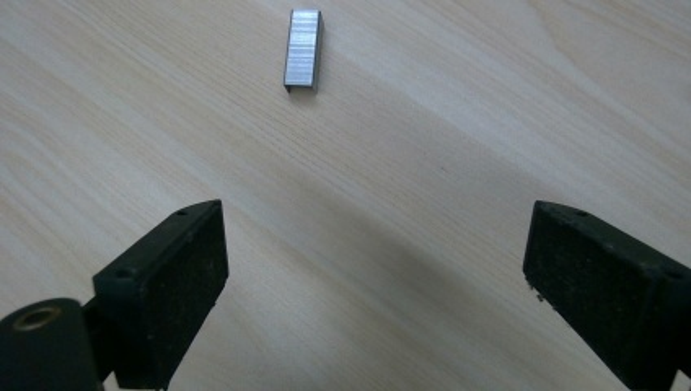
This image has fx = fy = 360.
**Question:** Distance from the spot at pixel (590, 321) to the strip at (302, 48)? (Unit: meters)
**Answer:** roughly 0.134 meters

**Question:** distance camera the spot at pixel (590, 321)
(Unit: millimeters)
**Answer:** It's roughly 73 millimeters from the lens.

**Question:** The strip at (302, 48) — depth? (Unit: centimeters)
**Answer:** Maybe 14.7 centimeters.

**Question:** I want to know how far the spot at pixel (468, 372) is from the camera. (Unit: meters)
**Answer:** About 0.137 meters.

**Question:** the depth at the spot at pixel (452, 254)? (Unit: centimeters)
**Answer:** About 14.2 centimeters.

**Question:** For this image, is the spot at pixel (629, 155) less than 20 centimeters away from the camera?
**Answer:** yes

